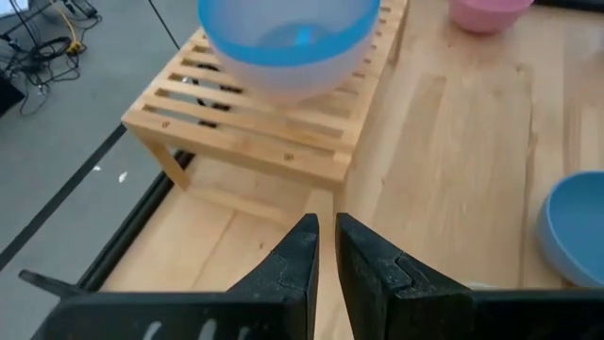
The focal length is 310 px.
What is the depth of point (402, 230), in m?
0.409
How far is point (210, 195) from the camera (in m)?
0.459
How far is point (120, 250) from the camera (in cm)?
41.7
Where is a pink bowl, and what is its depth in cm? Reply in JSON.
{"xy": [481, 15], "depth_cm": 54.7}
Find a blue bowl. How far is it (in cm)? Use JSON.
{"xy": [571, 216], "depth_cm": 38.4}
